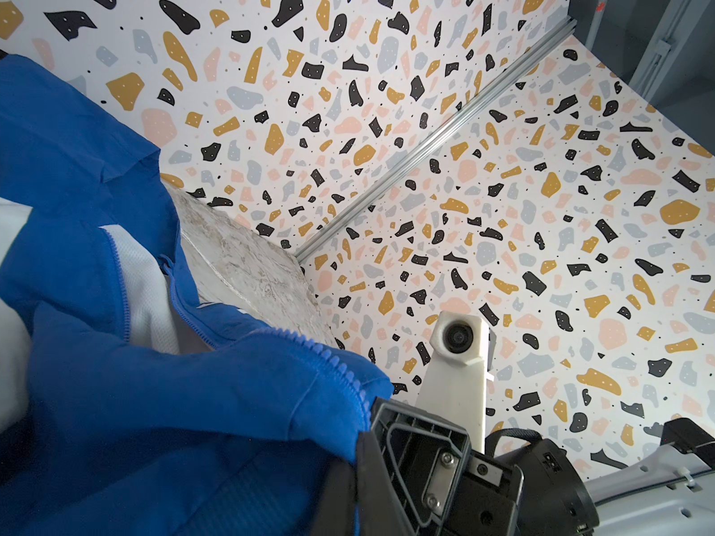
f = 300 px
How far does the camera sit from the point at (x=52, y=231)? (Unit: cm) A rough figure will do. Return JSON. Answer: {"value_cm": 26}
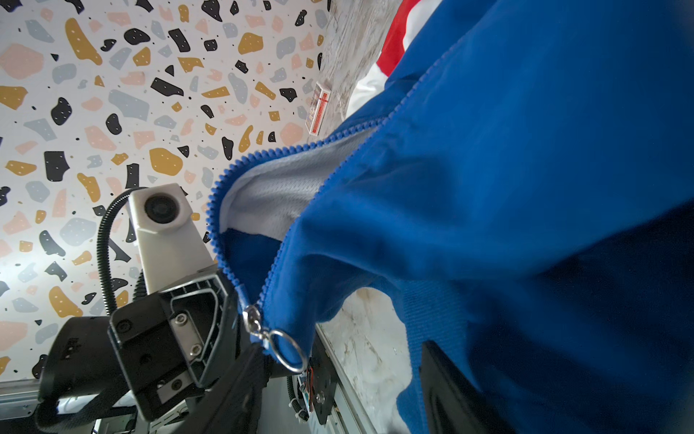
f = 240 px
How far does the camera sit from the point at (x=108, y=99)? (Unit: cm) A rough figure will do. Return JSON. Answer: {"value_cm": 50}
